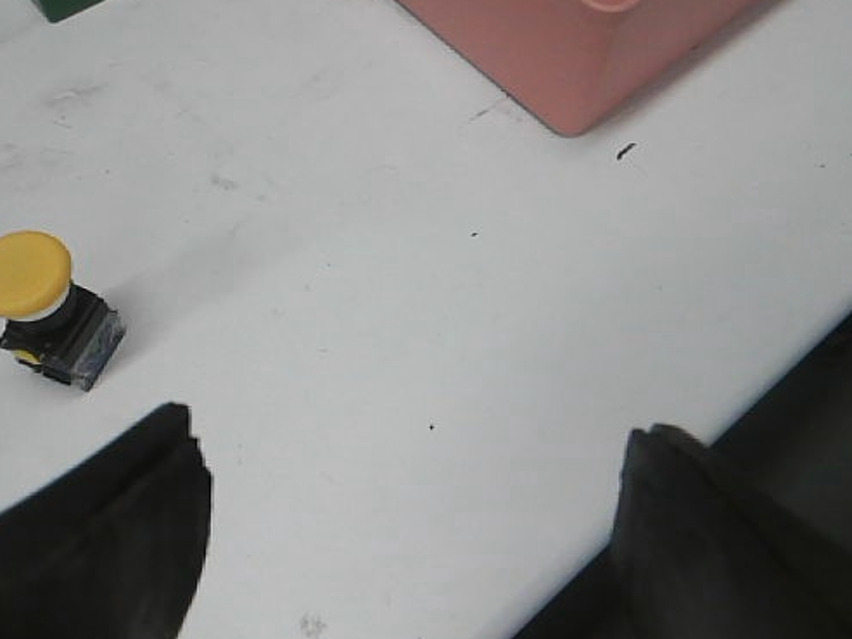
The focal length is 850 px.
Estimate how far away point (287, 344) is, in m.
0.40
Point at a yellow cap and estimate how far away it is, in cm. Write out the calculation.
Pixel: (21, 272)
Edges: (20, 232), (20, 318)
Apparent span = 318 - 232 = 86 px
True span ≈ 3.5 cm
Distance = focal length × true span / apparent span = 850 × 3.5 / 86 = 34.6 cm
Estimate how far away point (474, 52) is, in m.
0.48
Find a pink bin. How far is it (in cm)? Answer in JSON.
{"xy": [571, 0], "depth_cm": 38.1}
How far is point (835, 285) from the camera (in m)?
0.42
